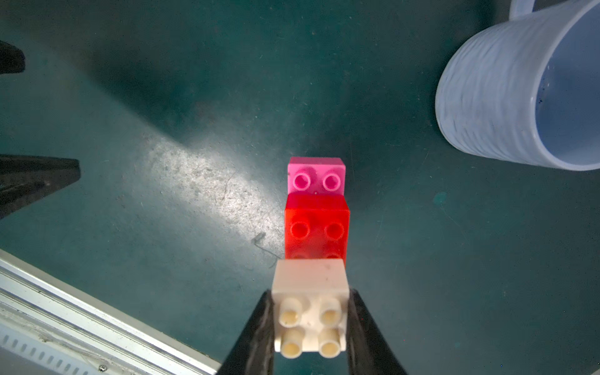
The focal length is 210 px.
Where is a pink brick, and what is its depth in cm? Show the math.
Location: (315, 175)
Endpoints: (288, 175), (344, 176)
Size in the image = sqrt((344 - 288)**2 + (176 - 175)**2) = 56 px
Physical size ~ 3.2 cm
Distance from the camera = focal length * physical size / size in the image = 210 * 3.2 / 56 = 12.0 cm
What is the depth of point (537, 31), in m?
0.117
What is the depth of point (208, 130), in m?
0.206
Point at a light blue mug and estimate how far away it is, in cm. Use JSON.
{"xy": [517, 95], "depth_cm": 12.1}
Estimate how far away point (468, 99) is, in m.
0.154
